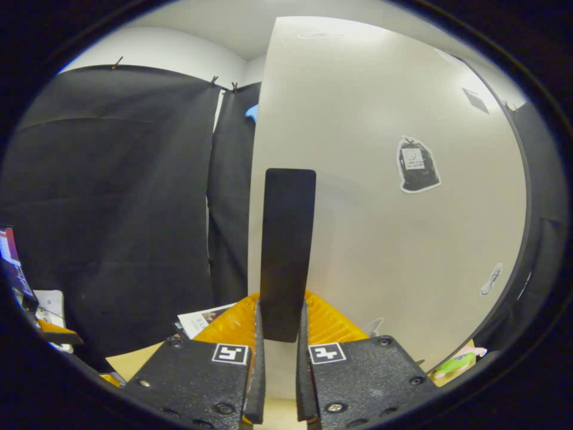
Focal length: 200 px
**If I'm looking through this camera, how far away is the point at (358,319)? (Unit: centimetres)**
13.7 cm.

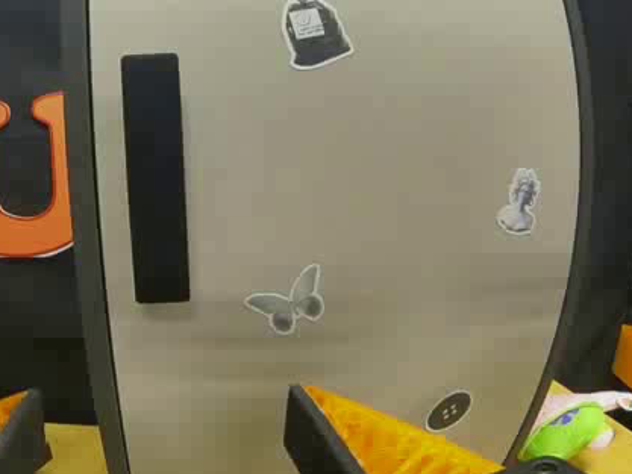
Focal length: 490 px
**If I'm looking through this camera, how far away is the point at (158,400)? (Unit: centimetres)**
29.1 cm.

